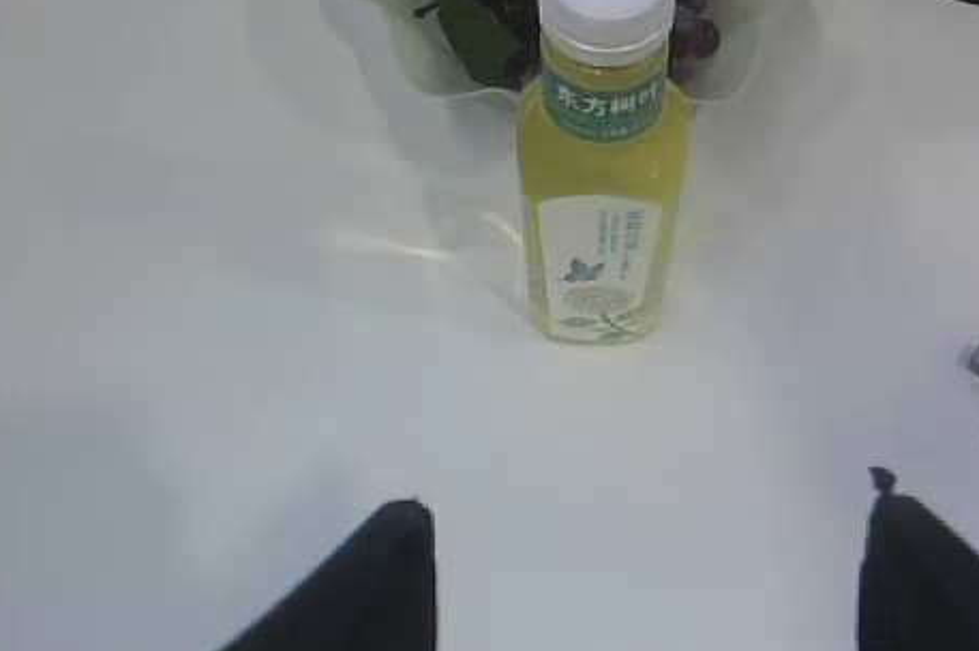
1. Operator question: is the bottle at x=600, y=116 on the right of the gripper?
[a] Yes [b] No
[b] No
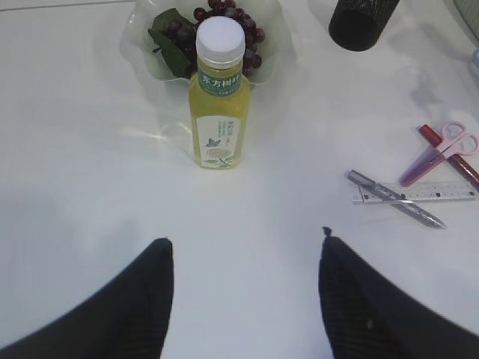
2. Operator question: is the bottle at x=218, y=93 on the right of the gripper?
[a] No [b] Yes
[a] No
